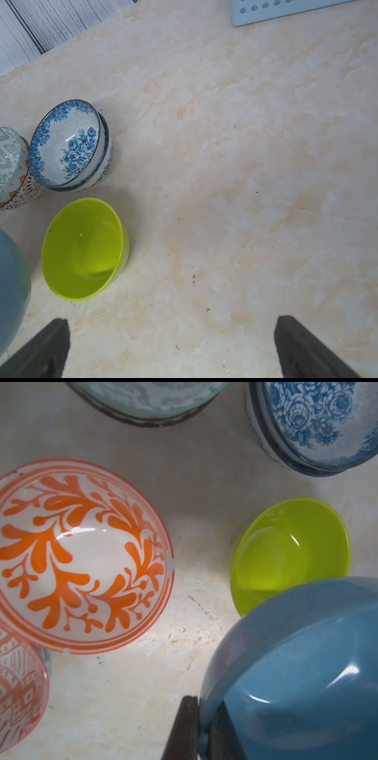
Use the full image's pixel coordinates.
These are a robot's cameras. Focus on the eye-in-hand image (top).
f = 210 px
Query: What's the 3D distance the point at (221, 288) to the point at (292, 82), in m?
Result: approximately 0.257 m
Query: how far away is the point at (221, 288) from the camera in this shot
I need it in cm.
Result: approximately 23.7 cm
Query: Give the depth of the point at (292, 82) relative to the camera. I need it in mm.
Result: approximately 293 mm
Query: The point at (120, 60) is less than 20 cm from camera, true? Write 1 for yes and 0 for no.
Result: 0
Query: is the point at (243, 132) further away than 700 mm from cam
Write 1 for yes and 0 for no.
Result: 0
